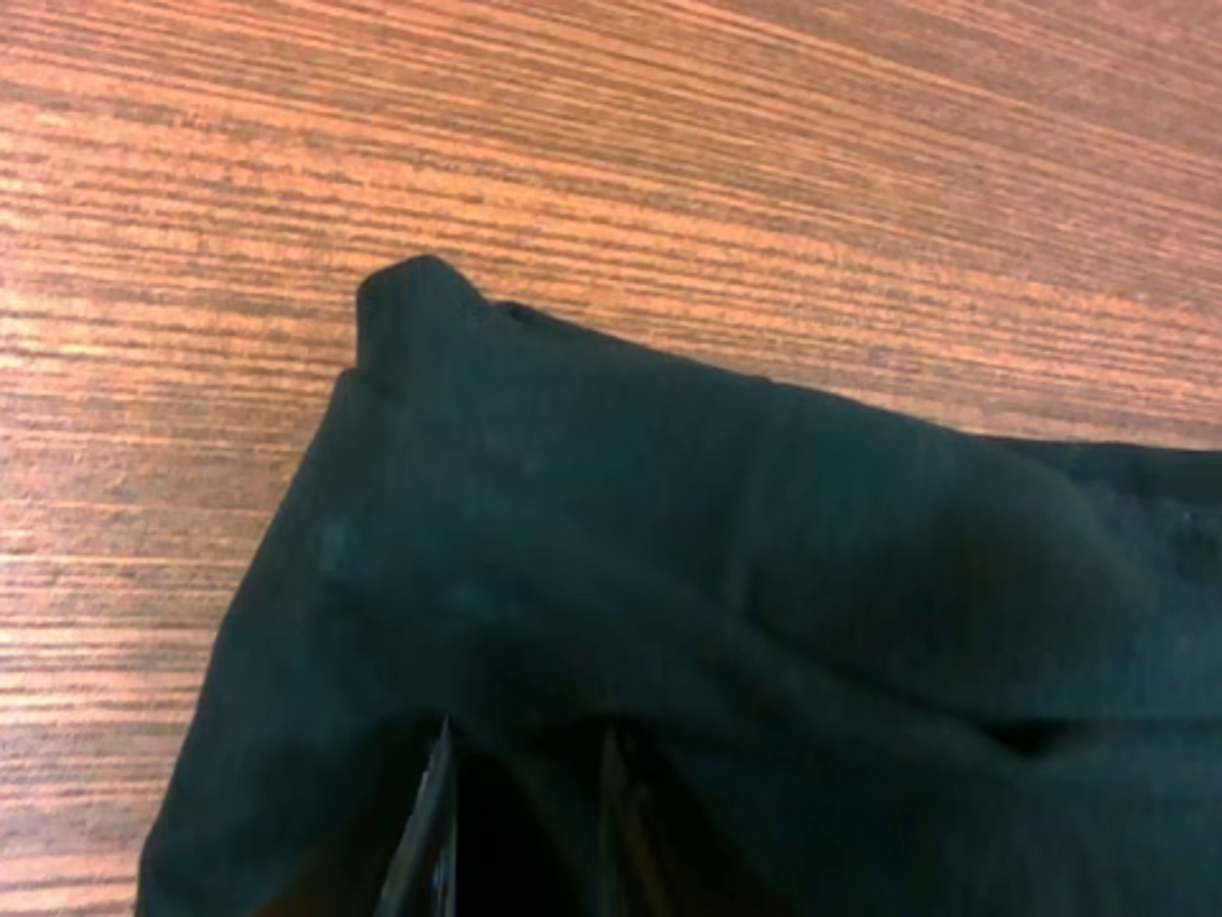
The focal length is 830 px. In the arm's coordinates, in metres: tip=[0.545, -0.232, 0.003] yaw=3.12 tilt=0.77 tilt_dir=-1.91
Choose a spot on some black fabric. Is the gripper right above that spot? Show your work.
Black fabric: pixel (968, 650)
Where the gripper would land: (497, 745)
Gap right in the picture ≈ 0.080 m
Gap up in the picture ≈ 0.014 m
Picture right, in the arm's axes = (cos(yaw), sin(yaw)) = (cos(3.12), sin(3.12)) = (-1.000, 0.022)
Picture up, in the arm's axes = (-sin(yaw), cos(yaw)) = (-0.022, -1.000)
Move = gap right * picture right + gap up * picture up = 0.080 * (-1.000, 0.022) + 0.014 * (-0.022, -1.000) = (-0.080, -0.012) m
Target = tip + move = (0.545, -0.232) + (-0.080, -0.012) = (0.465, -0.244) m
Distance to move = sqrt((-0.080)^2 + (-0.012)^2) = 0.081 m
Lined up (within 0.02 m)? 0.081 >= 0.02, so no
